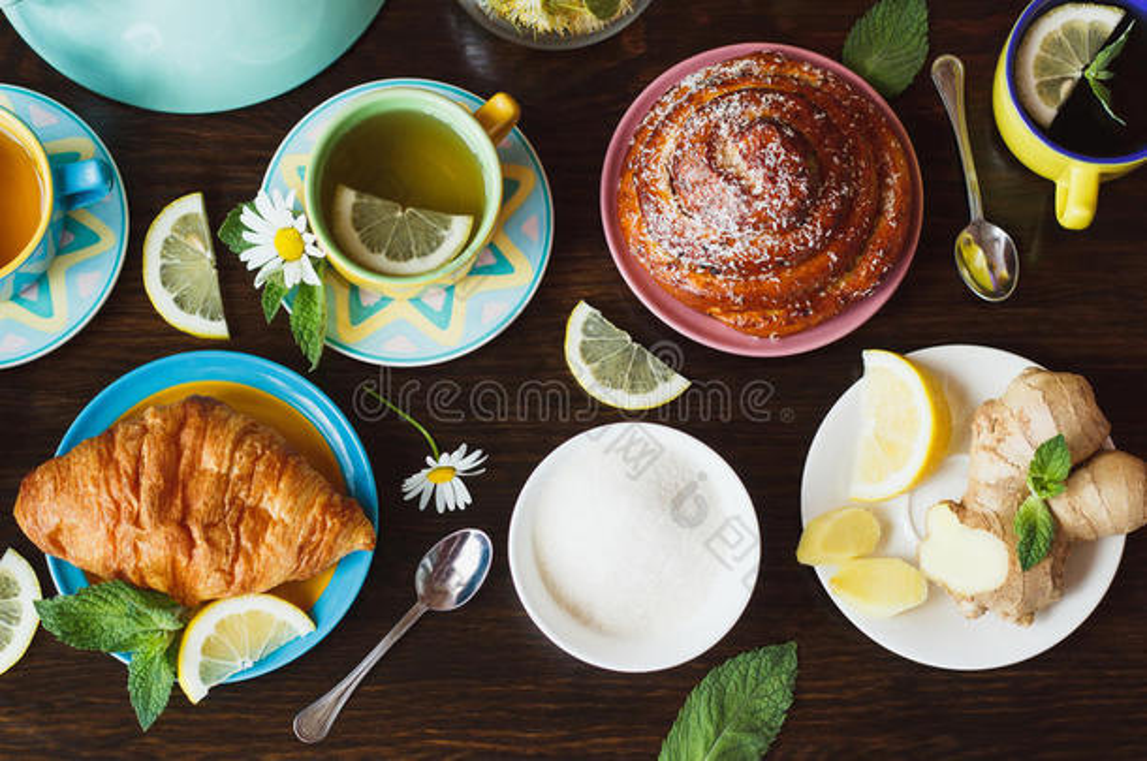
Prompt: Check whether the width of the blue and white saucer at column 440, row 305 is under 2.4 in.
A: Yes
B: No
Response: B: No

Prompt: Give me the width of the cinnamon roll at column 768, row 192, please.
A: 5.5 in
B: 10.9 in
C: 3.9 in
D: 7.7 in
Response: A: 5.5 in

Prompt: Using depth, how far is the pink plate at column 696, row 318 from the white plate at column 907, row 523?
A: 2.8 in
B: 5.8 in
Response: B: 5.8 in

Prompt: Could you tell me whether the pink plate at column 696, row 318 would fit into a gap 8 in wide?
A: No
B: Yes
Response: B: Yes

Prompt: Give the 3D distance separating the cinnamon roll at column 768, row 192 and the croissant at column 192, row 506.
A: 12.1 in
B: 7.4 in
Response: A: 12.1 in

Prompt: From this photo, how wide is the white plate at column 907, row 523?
A: 8.8 in
B: 4.4 in
C: 12.4 in
D: 6.2 in
Response: D: 6.2 in

